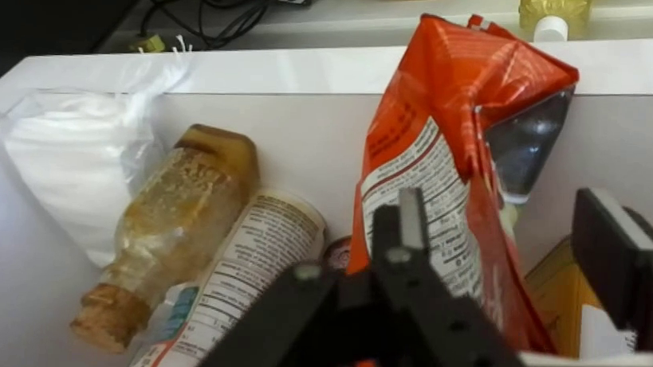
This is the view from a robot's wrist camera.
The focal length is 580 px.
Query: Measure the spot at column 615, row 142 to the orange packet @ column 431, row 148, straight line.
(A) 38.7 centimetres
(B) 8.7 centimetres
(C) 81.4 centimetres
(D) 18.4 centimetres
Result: (B) 8.7 centimetres
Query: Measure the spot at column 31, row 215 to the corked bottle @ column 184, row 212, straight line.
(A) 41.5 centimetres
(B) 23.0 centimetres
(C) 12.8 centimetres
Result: (C) 12.8 centimetres
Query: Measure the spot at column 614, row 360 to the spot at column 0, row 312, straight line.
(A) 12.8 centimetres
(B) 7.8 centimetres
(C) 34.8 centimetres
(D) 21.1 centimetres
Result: (C) 34.8 centimetres
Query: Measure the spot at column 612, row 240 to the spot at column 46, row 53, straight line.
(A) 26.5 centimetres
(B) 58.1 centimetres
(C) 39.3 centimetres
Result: (C) 39.3 centimetres
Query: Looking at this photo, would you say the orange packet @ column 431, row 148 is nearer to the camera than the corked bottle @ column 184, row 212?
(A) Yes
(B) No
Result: (A) Yes
